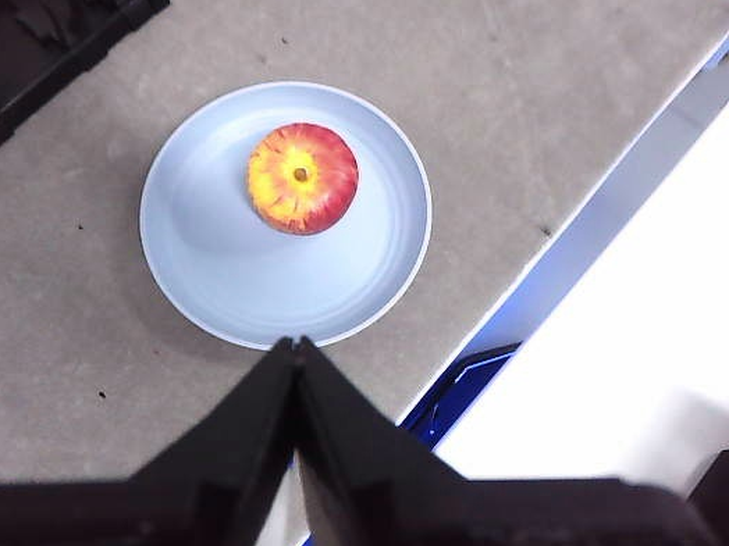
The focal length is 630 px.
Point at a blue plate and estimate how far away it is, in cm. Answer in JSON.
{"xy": [216, 257], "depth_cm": 43.6}
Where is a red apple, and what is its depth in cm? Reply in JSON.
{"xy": [301, 178], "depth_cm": 39.6}
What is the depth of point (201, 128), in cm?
45.8
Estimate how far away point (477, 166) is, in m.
0.457
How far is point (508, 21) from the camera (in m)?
0.499
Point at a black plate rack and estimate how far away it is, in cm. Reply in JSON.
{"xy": [49, 21], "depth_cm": 50.2}
